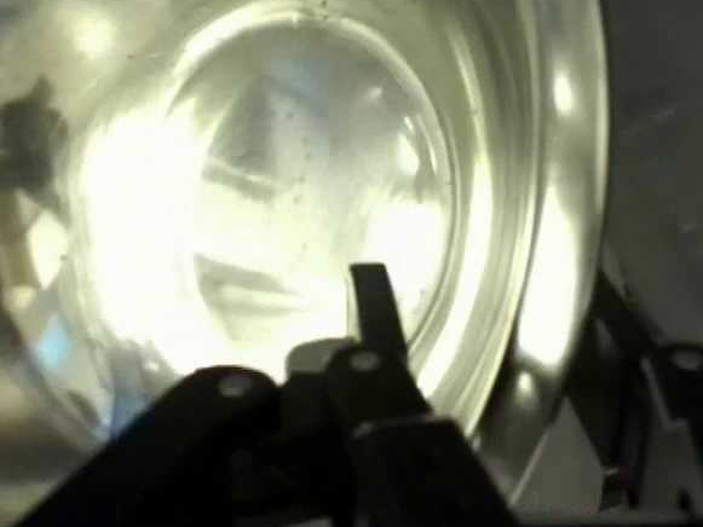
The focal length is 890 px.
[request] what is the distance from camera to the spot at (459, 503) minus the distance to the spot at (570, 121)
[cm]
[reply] -4.9 centimeters.
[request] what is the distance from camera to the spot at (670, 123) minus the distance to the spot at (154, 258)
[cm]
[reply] 5.3 centimeters.
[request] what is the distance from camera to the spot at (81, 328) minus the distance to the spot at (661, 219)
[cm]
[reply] -5.9 centimeters.
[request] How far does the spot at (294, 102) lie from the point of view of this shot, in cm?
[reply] 24.9 centimeters.
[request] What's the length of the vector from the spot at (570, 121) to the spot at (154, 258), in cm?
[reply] 15.8 centimeters.
